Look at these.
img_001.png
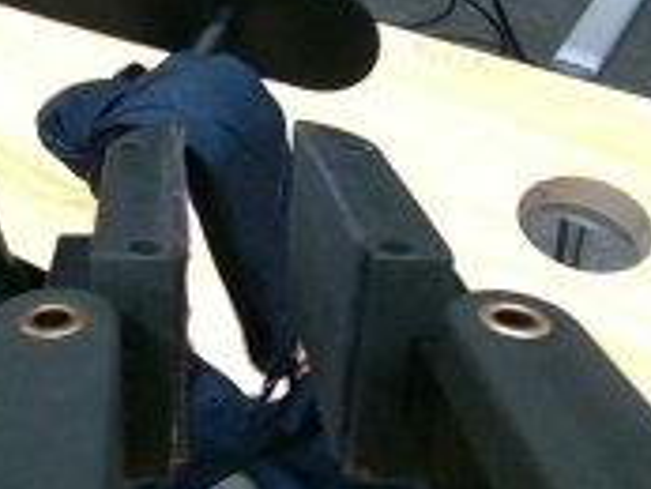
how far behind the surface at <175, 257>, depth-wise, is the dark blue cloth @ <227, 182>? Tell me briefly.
Around 30 millimetres deeper.
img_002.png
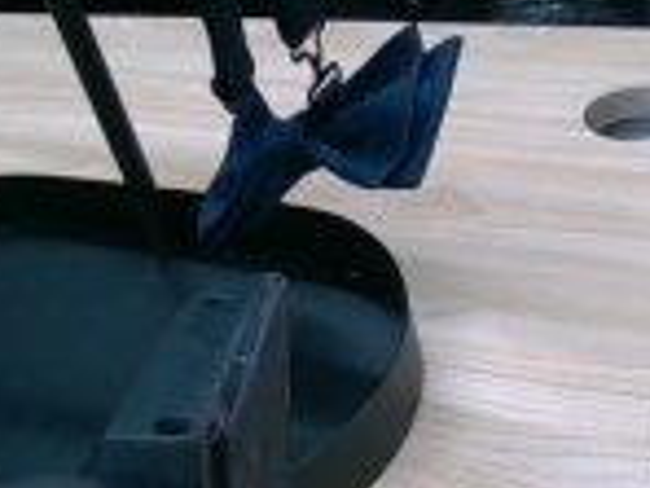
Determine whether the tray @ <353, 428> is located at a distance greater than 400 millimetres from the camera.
No
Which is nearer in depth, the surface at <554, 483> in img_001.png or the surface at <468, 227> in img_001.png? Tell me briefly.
The surface at <554, 483> in img_001.png, I think.
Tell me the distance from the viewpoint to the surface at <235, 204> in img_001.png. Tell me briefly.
About 107 millimetres from the camera.
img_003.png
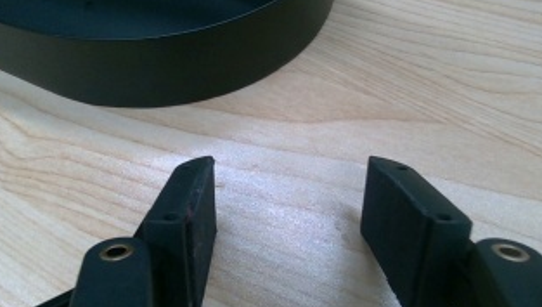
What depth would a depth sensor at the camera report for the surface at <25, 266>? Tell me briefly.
It's 100 millimetres away.
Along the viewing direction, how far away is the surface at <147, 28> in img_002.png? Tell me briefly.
671 millimetres.
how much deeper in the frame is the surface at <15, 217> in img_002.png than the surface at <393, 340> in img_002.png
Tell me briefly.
134 millimetres, approximately.
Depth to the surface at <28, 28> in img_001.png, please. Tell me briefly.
418 millimetres or so.
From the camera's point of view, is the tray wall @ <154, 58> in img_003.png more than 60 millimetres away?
Yes
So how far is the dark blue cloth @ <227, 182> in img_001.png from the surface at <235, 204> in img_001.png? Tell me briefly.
roughly 5 millimetres
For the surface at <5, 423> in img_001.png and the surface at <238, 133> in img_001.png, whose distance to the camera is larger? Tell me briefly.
That would be the surface at <238, 133> in img_001.png.
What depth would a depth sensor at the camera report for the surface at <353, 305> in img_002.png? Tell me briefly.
It's about 369 millimetres away.
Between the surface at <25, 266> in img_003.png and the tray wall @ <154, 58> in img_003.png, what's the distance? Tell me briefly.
Roughly 70 millimetres.
